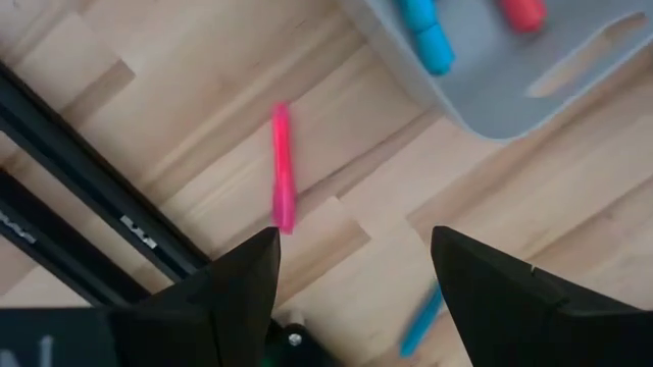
Using screen coordinates where y increases downward, is the dy needed to move a cursor from the pink marker near <284, 182> to the blue marker near <436, 55> positive or negative?
a) negative
b) positive
a
In image pixel coordinates, with x growing rightward, does the blue marker near <436, 55> have a larger x value than the pink marker near <284, 182>?
a) no
b) yes
b
To crop the blue marker near <436, 55> out of this picture while leaving the pink marker near <284, 182> in, which edge, left or right, should the crop come from?
a) left
b) right
b
